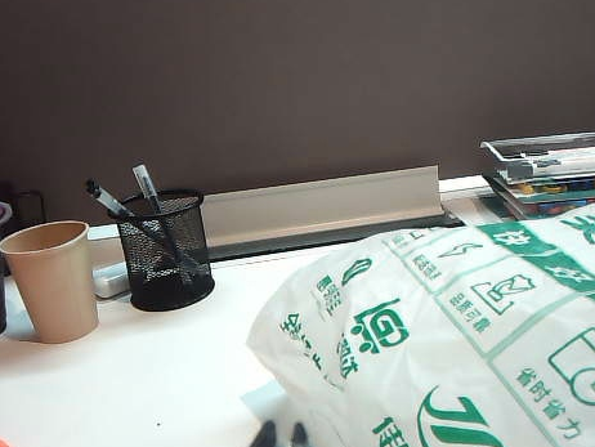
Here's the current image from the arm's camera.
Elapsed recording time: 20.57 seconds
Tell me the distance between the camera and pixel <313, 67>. Around 0.735 m.
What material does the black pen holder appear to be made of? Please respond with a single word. Metal
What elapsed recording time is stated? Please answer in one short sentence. The elapsed recording time is 20.57 seconds.
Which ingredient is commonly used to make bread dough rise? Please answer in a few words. Yeast, a leavening agent
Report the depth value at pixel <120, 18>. Around 0.692 m.
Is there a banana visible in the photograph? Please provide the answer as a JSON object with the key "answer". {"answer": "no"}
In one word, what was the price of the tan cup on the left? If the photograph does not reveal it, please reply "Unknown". Unknown
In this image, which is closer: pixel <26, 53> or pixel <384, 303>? Pixel <384, 303>.
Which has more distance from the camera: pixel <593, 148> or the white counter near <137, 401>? Pixel <593, 148>.
